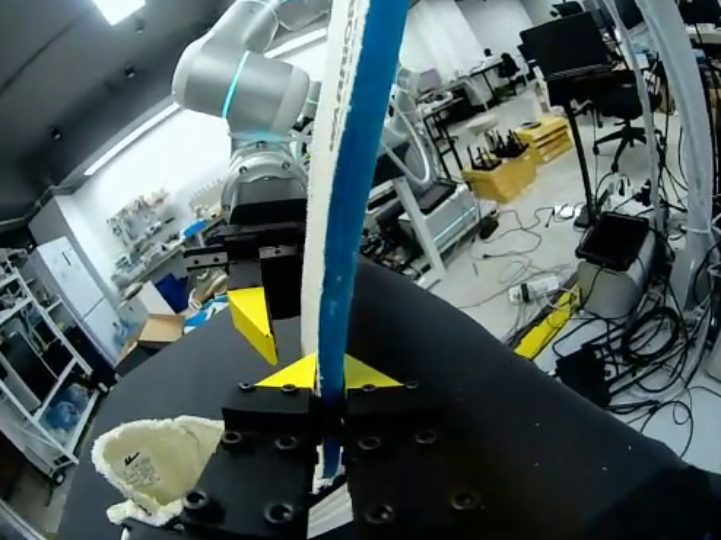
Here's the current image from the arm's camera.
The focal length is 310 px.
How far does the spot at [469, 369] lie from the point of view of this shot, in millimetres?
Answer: 227 mm
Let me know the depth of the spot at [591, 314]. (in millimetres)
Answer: 823 mm
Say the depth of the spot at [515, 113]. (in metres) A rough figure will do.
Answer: 3.60 m
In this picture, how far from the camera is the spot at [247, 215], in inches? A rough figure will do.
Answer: 8 in
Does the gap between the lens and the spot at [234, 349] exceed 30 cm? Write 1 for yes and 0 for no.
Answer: 1
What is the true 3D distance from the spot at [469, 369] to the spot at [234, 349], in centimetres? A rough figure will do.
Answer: 35 cm
